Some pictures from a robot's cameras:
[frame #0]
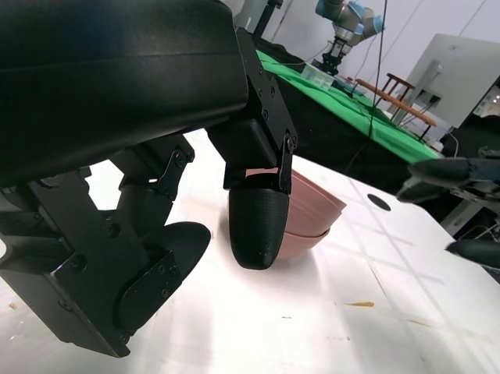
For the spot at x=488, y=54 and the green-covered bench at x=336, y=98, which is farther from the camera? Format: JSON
{"result": "spot at x=488, y=54"}
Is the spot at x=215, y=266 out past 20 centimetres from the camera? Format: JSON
{"result": true}
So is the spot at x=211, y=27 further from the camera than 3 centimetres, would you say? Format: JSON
{"result": true}
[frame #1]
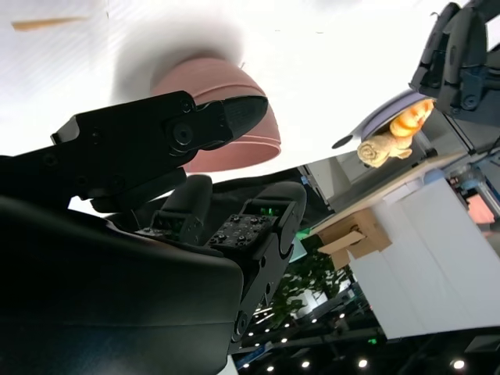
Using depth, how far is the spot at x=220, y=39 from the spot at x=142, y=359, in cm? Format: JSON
{"result_cm": 28.0}
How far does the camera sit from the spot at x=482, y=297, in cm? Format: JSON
{"result_cm": 186.8}
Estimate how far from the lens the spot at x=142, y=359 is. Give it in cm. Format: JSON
{"result_cm": 6.5}
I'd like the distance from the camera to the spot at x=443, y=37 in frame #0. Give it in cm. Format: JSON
{"result_cm": 172.3}
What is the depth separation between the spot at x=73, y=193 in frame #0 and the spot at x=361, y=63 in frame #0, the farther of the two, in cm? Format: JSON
{"result_cm": 207.2}
